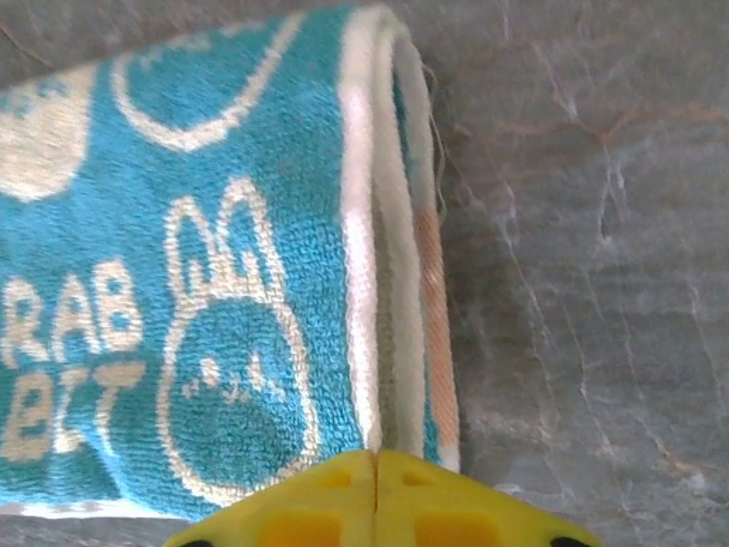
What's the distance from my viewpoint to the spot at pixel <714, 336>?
0.119 meters
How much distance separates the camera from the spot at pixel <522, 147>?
0.127 meters
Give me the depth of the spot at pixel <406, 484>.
0.079 meters
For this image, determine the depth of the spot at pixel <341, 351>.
0.109 meters
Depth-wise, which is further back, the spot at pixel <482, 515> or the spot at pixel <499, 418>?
the spot at pixel <499, 418>
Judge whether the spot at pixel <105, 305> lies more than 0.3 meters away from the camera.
no
